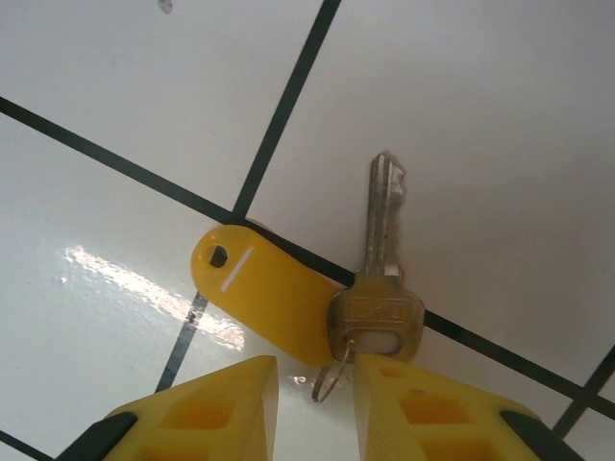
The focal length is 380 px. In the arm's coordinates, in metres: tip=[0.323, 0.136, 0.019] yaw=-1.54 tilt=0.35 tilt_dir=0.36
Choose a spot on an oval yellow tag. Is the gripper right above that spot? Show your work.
Oval yellow tag: pixel (258, 296)
Spot straight below the gripper: (318, 360)
Error right in the image ≈ -0.015 m
Error up in the image ≈ 0.018 m
Image right, in the arm's axes = (cos(yaw), sin(yaw)) = (cos(-1.54), sin(-1.54)) = (0.031, -1.000)
Image up, in the arm's axes = (-sin(yaw), cos(yaw)) = (1.000, 0.031)
Move = error right · image right + error up · image up = -0.015 · (0.031, -1.000) + 0.018 · (1.000, 0.031) = (0.018, 0.016) m
New position = tip + move = (0.323, 0.136) + (0.018, 0.016) = (0.341, 0.152) m
Length of the move = √(0.018² + 0.016²) = 0.024 m
Lined up (within 0.02 m)? 0.024 ≥ 0.02, so no
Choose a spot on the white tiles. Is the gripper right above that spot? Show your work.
White tiles: pixel (500, 106)
Spot straight below the gripper: (318, 360)
Error right in the image ≈ 0.043 m
Error up in the image ≈ 0.064 m
Image right, in the arm's axes = (cos(yaw), sin(yaw)) = (cos(-1.54), sin(-1.54)) = (0.031, -1.000)
Image up, in the arm's axes = (-sin(yaw), cos(yaw)) = (1.000, 0.031)
Move = error right · image right + error up · image up = 0.043 · (0.031, -1.000) + 0.064 · (1.000, 0.031) = (0.065, -0.041) m
New position = tip + move = (0.323, 0.136) + (0.065, -0.041) = (0.388, 0.095) m
Length of the move = √(0.065² + (-0.041)²) = 0.077 m
Lined up (within 0.02 m)? 0.077 ≥ 0.02, so no
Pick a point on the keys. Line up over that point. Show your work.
Keys: pixel (377, 288)
Spot straight below the gripper: (318, 360)
Error right in the image ≈ 0.015 m
Error up in the image ≈ 0.021 m
Image right, in the arm's axes = (cos(yaw), sin(yaw)) = (cos(-1.54), sin(-1.54)) = (0.031, -1.000)
Image up, in the arm's axes = (-sin(yaw), cos(yaw)) = (1.000, 0.031)
Move = error right · image right + error up · image up = 0.015 · (0.031, -1.000) + 0.021 · (1.000, 0.031) = (0.021, -0.014) m
New position = tip + move = (0.323, 0.136) + (0.021, -0.014) = (0.344, 0.122) m
Length of the move = √(0.021² + (-0.014)²) = 0.025 m
Lined up before the move (within 0.02 m)? 0.025 ≥ 0.02, so no
